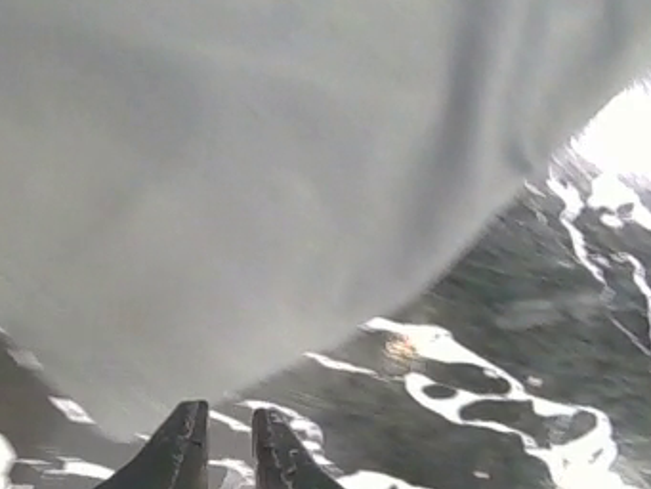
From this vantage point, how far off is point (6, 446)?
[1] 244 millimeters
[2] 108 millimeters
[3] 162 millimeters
1
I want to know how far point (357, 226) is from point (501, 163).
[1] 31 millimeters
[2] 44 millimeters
2
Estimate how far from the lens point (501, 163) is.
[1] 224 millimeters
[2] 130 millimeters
1
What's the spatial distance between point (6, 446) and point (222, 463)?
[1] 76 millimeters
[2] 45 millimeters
1
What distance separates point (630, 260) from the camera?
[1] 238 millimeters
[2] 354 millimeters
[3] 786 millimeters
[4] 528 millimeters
1
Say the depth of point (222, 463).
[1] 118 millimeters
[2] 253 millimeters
2
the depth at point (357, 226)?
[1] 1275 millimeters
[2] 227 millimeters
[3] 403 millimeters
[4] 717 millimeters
2
